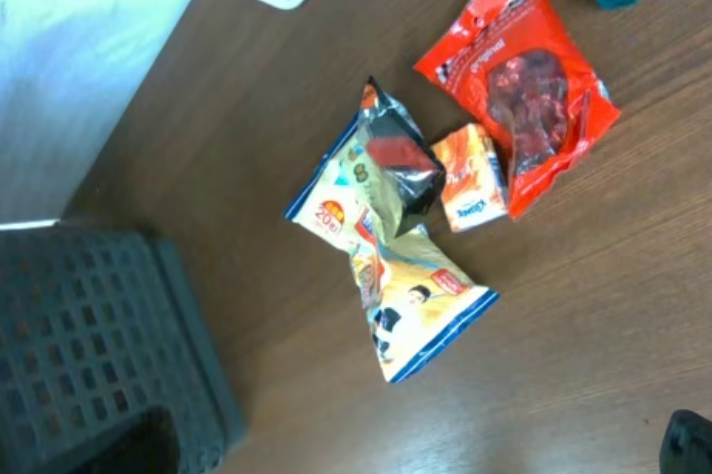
**Question:** For the red snack packet at (x=505, y=62), what's the left/right correction for the gripper? Use centimetres.
**Answer:** right by 5.9

**Question:** From where this photo was taken, how far away is the red snack packet at (x=505, y=62)? Use centimetres. Number only.
**Answer:** 34.8

**Question:** In the eye-in-hand camera, how far vertically is the red snack packet at (x=505, y=62) from the gripper's approach line? Use centimetres.
**Answer:** up by 4.7

